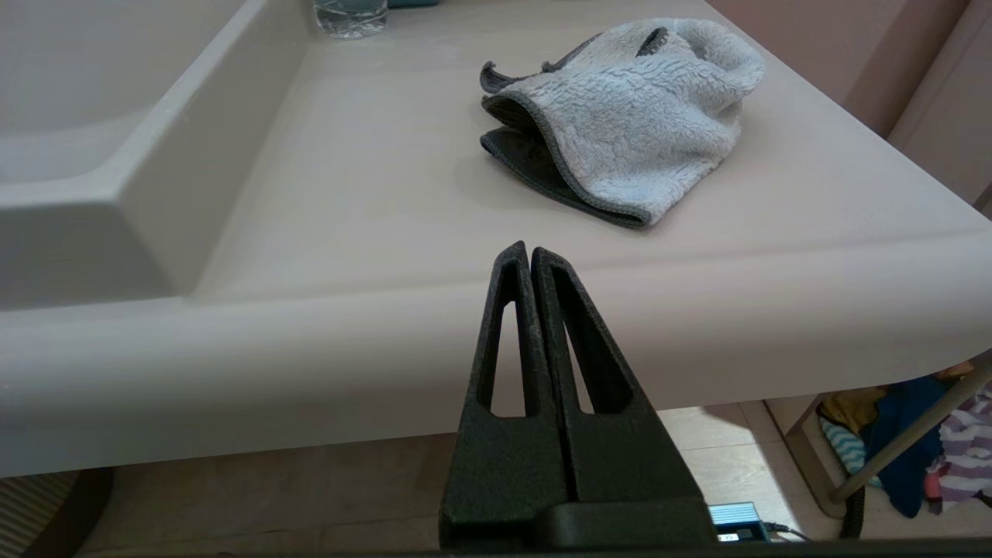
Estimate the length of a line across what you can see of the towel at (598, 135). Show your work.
Physical span: about 13.4 cm
Endpoints: (502, 162), (748, 93)
Span in the image = sqrt((748 - 502)^2 + (162 - 93)^2) = 255 px
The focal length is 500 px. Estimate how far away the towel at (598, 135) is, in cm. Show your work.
Distance from the camera = focal length * physical span / span in the image = 500 * 13.4 / 255 = 26.3 cm
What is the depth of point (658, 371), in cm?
21.9
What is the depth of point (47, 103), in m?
0.444
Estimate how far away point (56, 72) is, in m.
0.435
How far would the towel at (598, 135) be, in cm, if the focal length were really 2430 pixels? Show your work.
Distance from the camera = focal length * physical span / span in the image = 2430 * 13.4 / 255 = 127.7 cm
